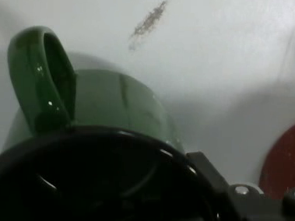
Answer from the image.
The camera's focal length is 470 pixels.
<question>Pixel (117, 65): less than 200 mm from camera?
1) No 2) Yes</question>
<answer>1)</answer>
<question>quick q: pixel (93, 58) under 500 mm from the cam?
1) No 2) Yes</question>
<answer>2)</answer>
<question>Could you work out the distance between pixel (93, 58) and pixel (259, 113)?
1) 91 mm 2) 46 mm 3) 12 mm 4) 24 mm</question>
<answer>1)</answer>
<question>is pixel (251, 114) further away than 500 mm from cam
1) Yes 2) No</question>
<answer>2)</answer>
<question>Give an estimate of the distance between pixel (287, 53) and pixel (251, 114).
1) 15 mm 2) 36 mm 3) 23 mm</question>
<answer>2)</answer>
